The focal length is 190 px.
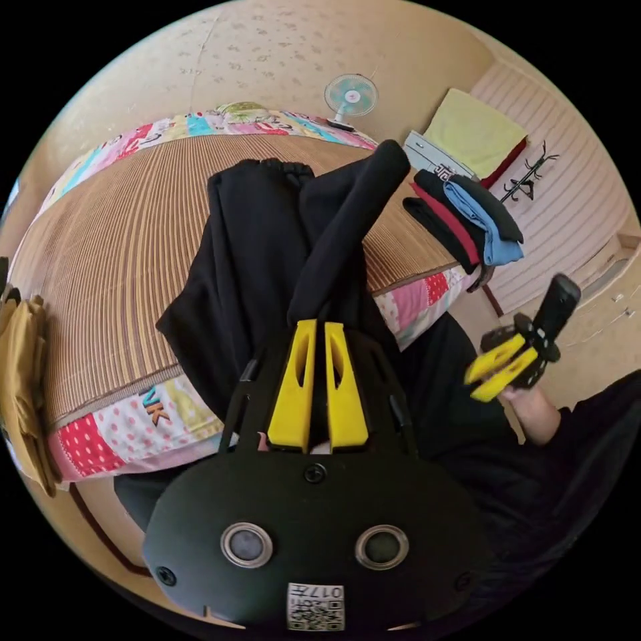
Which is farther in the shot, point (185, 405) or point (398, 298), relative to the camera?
point (398, 298)

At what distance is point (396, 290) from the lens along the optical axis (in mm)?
360

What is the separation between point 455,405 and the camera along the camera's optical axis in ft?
1.15

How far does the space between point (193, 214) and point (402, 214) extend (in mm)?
589

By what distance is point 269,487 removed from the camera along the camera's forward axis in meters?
0.04

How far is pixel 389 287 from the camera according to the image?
13.79 inches

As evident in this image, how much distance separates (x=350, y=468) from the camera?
1.85 inches

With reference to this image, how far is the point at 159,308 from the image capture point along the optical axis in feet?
0.65

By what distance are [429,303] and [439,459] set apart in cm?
34.8

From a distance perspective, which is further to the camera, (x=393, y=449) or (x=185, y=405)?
(x=185, y=405)

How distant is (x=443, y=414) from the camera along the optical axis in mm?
350

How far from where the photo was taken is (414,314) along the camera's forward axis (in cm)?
39.1

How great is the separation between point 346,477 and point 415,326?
41.3 centimetres

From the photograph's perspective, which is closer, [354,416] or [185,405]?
[354,416]

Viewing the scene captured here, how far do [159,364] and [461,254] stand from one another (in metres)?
0.80

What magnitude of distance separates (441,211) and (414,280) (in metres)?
0.38

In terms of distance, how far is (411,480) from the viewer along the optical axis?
0.140 feet

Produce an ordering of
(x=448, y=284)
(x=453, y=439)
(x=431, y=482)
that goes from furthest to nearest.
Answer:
(x=448, y=284), (x=453, y=439), (x=431, y=482)

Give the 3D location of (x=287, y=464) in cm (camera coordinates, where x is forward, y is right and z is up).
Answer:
(4.8, -1.1, -4.1)

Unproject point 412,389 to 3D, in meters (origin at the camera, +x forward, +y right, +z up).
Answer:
(0.433, 0.226, -0.157)

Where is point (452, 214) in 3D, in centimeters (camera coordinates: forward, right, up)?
(48.6, 44.2, 38.6)

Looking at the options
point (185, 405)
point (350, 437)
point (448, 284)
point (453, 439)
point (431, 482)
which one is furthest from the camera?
point (448, 284)

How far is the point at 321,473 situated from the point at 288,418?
0.03 meters
